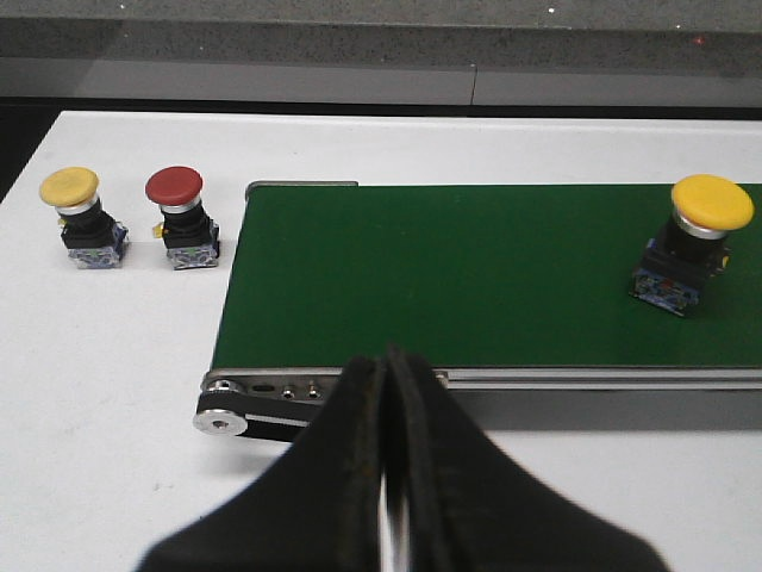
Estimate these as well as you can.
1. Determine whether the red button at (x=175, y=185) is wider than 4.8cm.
no
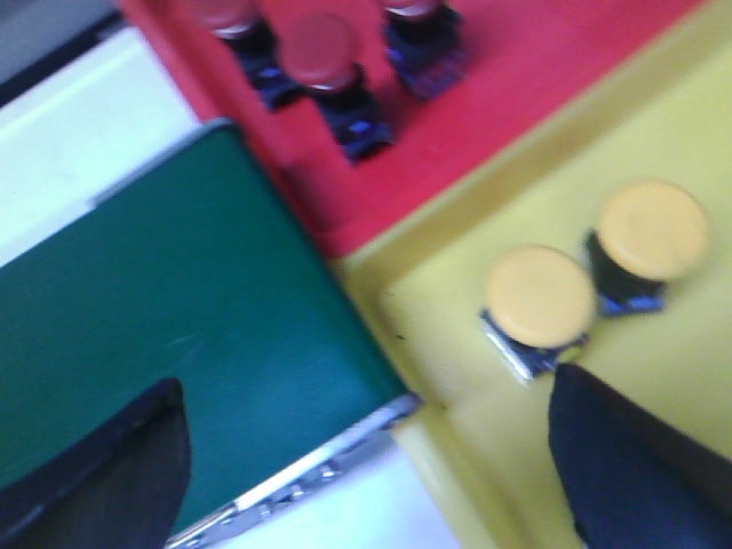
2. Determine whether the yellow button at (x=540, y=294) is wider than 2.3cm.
yes
